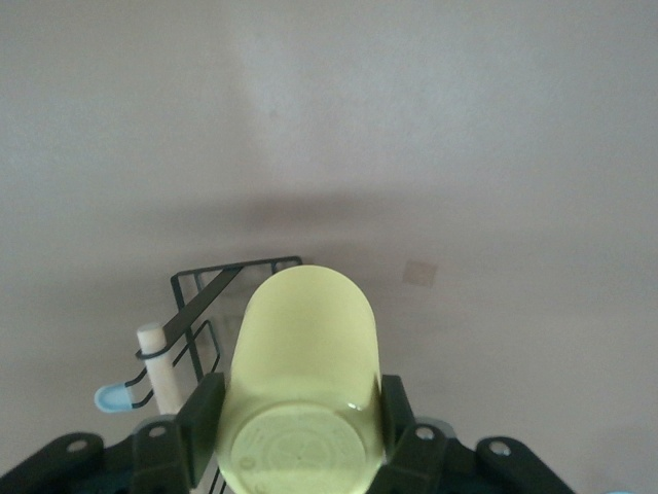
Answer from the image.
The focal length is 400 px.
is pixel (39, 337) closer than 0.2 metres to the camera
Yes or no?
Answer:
no
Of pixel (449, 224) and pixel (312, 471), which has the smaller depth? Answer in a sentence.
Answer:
In this photo, of pixel (449, 224) and pixel (312, 471), the one closer to the camera is pixel (312, 471).
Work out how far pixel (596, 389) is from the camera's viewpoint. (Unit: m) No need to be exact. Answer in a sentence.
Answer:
The camera sees pixel (596, 389) at a depth of 0.40 metres.
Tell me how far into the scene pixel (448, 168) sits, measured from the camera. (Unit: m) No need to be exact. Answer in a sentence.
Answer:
Measured from the camera, pixel (448, 168) is 0.36 metres away.
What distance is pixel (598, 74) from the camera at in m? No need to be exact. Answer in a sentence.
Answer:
Relative to the camera, pixel (598, 74) sits at a depth of 0.33 metres.
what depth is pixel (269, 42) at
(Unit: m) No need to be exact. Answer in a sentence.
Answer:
In camera coordinates, pixel (269, 42) has a depth of 0.34 metres.
